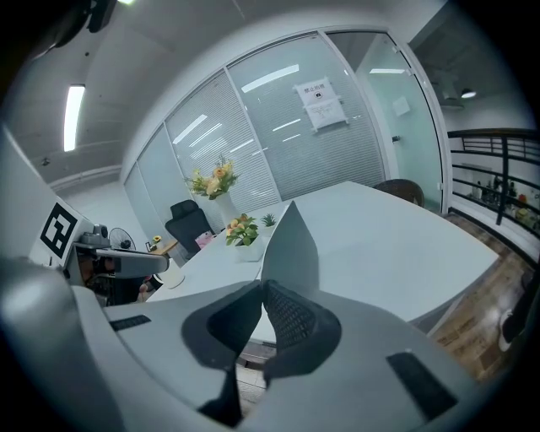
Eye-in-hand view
Between point (x=246, y=172) and point (x=159, y=207), what's closest to the camera?
point (x=246, y=172)
Between point (x=295, y=185) and point (x=363, y=252), what's closest to the camera?
point (x=363, y=252)
Between point (x=175, y=136) and point (x=260, y=135), what's closest to the camera?
point (x=260, y=135)
Distance of point (x=288, y=166) from the lens, in m? Just the number.
1.15
